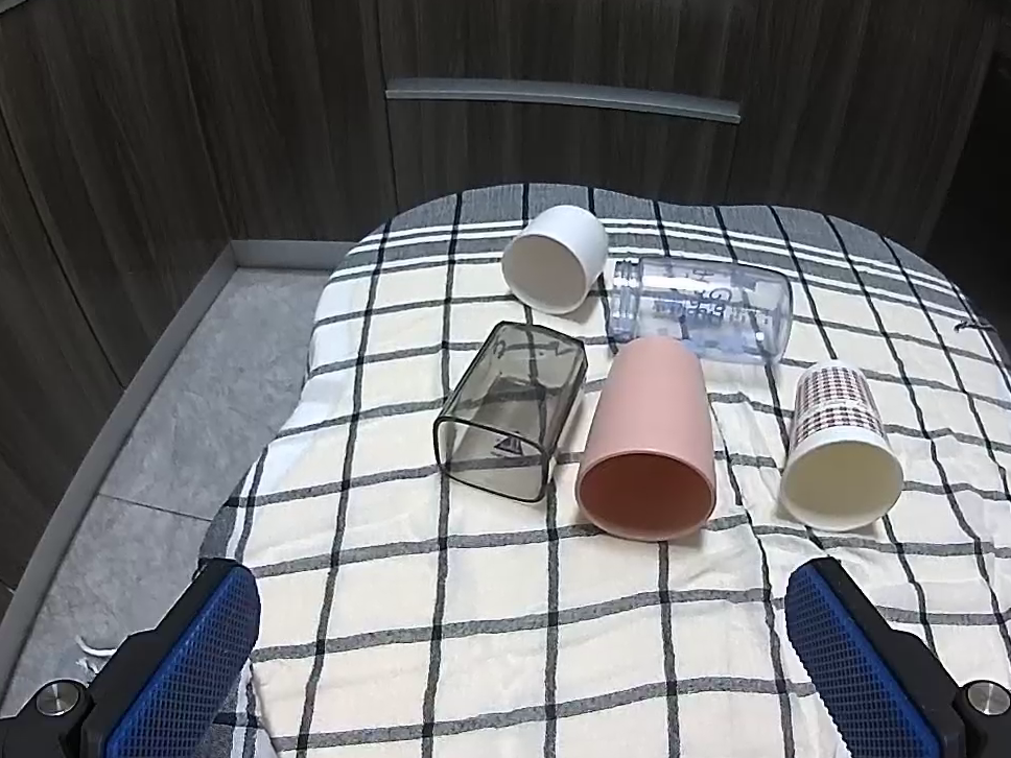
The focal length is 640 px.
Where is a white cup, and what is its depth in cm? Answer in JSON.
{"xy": [556, 259], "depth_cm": 44.6}
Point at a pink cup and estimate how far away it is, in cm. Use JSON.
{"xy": [665, 444], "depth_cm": 30.4}
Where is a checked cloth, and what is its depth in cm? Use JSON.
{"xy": [567, 744], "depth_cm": 26.5}
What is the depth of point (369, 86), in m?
0.982
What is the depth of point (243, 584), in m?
0.099
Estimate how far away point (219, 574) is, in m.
0.095
